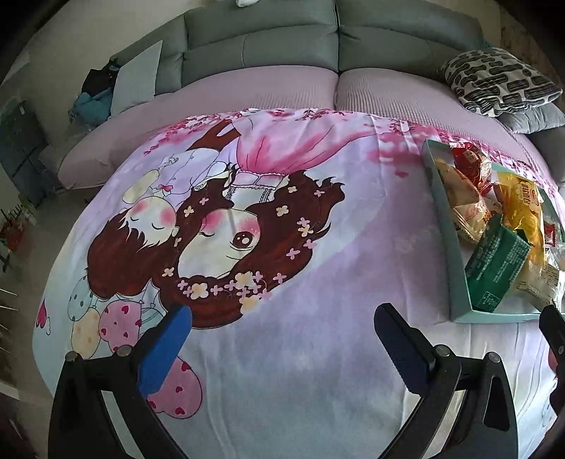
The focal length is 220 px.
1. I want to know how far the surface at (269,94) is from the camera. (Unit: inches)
17.8 inches
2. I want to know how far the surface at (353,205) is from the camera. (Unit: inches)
8.0 inches
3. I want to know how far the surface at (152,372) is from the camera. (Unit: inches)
2.4 inches
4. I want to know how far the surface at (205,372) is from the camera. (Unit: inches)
5.3 inches
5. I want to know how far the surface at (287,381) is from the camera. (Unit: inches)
5.0 inches
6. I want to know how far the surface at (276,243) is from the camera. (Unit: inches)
7.6 inches
